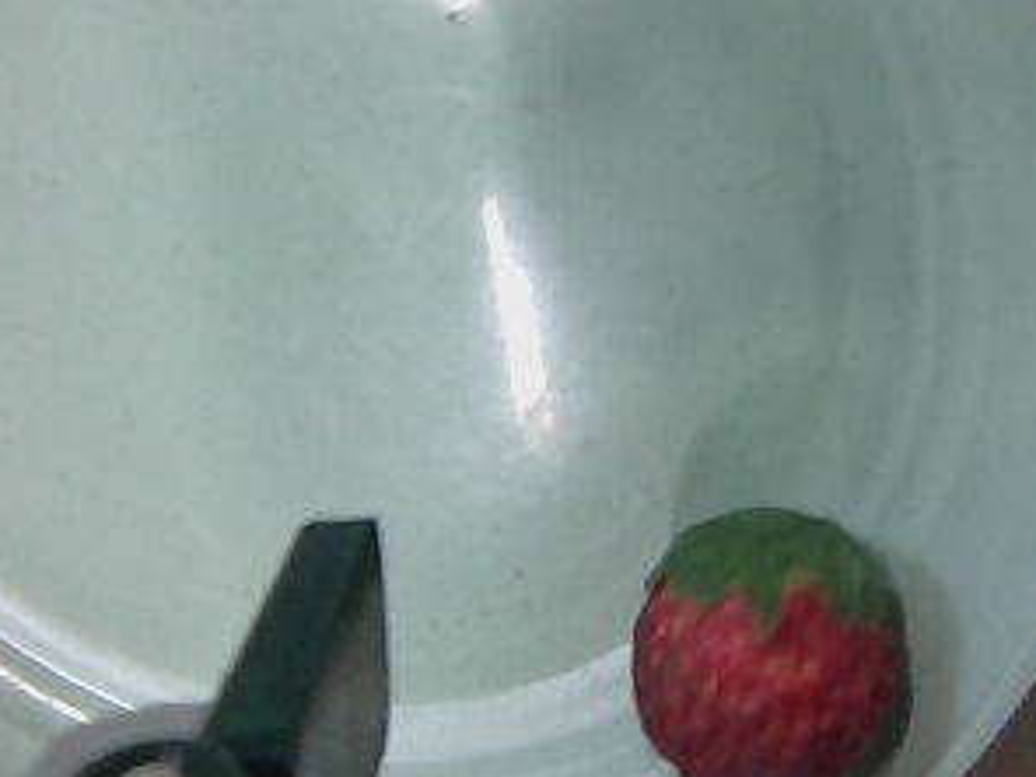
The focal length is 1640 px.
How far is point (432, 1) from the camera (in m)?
0.19
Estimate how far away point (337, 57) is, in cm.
19.1
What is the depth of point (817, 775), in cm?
19.2
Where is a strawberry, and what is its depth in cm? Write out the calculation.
Position in the image: (768, 631)
Edge pixels: (665, 553), (876, 764)
Size in the image = sqrt((876 - 665)^2 + (764 - 553)^2) = 298 px
Physical size: about 3.5 cm
Depth = focal length * physical size / size in the image = 1640 * 3.5 / 298 = 19.3 cm
